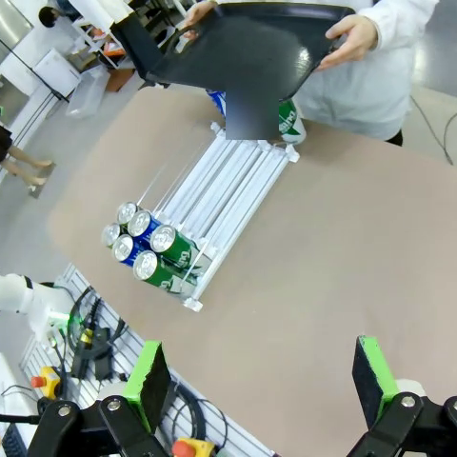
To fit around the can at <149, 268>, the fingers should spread 4.5 centimeters.
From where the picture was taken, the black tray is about 51.7 centimeters away.
